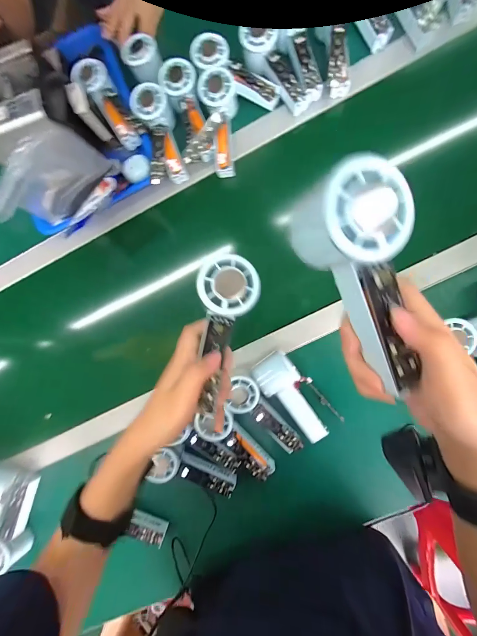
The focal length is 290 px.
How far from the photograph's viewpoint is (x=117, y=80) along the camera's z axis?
0.512 meters

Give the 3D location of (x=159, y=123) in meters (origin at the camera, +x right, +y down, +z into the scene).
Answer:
(-0.130, -0.321, 0.477)

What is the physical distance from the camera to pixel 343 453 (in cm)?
46.1

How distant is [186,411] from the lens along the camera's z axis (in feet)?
0.798

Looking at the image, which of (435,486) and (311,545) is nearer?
(435,486)

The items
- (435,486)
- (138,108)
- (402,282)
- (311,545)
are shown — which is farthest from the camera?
(138,108)

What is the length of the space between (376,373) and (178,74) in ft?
1.749

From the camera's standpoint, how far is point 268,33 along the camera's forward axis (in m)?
0.443

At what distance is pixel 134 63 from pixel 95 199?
0.811ft

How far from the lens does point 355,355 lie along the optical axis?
0.213 m

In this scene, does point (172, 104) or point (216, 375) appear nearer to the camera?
point (216, 375)

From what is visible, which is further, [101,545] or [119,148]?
[119,148]

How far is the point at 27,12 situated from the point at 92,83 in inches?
10.21

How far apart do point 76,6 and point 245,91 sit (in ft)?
3.549

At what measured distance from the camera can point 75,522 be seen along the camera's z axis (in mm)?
243

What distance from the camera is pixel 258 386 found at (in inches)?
16.96

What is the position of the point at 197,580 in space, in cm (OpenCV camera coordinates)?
(-6.0, 38.6, 42.6)

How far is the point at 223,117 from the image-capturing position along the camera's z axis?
467mm

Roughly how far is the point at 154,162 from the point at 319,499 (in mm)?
608

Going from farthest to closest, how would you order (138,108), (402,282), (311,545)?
1. (138,108)
2. (311,545)
3. (402,282)

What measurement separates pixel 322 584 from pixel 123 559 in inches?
14.67

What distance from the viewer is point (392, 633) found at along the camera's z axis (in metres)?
0.325

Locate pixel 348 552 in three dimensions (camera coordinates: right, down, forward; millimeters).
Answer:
(155, 329, 407)
